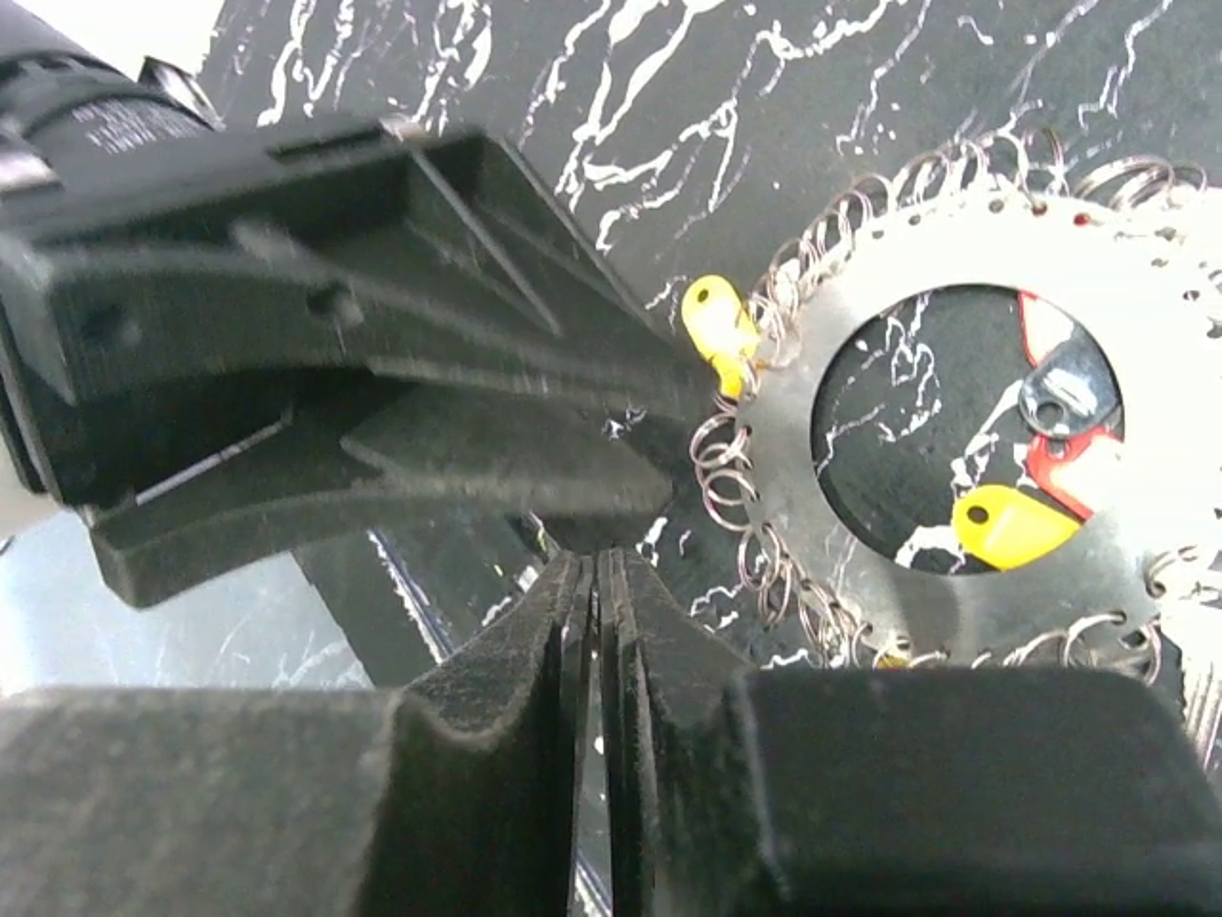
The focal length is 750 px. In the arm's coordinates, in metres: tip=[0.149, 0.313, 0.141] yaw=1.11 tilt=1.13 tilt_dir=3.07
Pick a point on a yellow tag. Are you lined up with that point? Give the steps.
Yellow tag: pixel (1007, 530)
Where the gripper would land if it went straight down: (815, 550)
Error right in the image ≈ 0.059 m
Error up in the image ≈ 0.006 m
Image right, in the arm's axes = (cos(yaw), sin(yaw)) = (cos(1.11), sin(1.11)) = (0.445, 0.896)
Image up, in the arm's axes = (-sin(yaw), cos(yaw)) = (-0.896, 0.445)
Move = error right × image right + error up × image up = 0.059 × (0.445, 0.896) + 0.006 × (-0.896, 0.445) = (0.021, 0.056) m
Target = tip + move = (0.149, 0.313) + (0.021, 0.056) = (0.170, 0.369) m
Length of the move = √(0.021² + 0.056²) = 0.060 m
Lined up (within 0.02 m)? 0.060 ≥ 0.02, so no
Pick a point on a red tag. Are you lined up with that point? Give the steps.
Red tag: pixel (1075, 469)
Where the gripper would land if it went straight down: (815, 550)
Error right in the image ≈ 0.076 m
Error up in the image ≈ 0.022 m
Image right, in the arm's axes = (cos(yaw), sin(yaw)) = (cos(1.11), sin(1.11)) = (0.445, 0.896)
Image up, in the arm's axes = (-sin(yaw), cos(yaw)) = (-0.896, 0.445)
Move = error right × image right + error up × image up = 0.076 × (0.445, 0.896) + 0.022 × (-0.896, 0.445) = (0.014, 0.078) m
Target = tip + move = (0.149, 0.313) + (0.014, 0.078) = (0.163, 0.391) m
Length of the move = √(0.014² + 0.078²) = 0.079 m
Lined up (within 0.02 m)? 0.079 ≥ 0.02, so no
